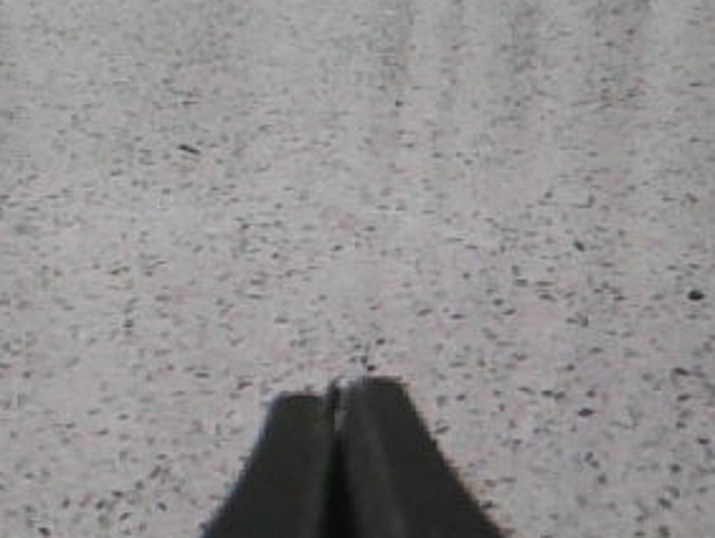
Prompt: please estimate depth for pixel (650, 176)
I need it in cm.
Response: Looks like 29.1 centimetres.

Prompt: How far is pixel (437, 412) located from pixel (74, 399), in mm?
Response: Roughly 67 millimetres.

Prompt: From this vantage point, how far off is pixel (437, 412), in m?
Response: I'd estimate 0.227 metres.

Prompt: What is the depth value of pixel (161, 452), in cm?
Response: Pixel (161, 452) sits about 22.0 centimetres away.

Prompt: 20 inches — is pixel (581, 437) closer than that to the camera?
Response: yes

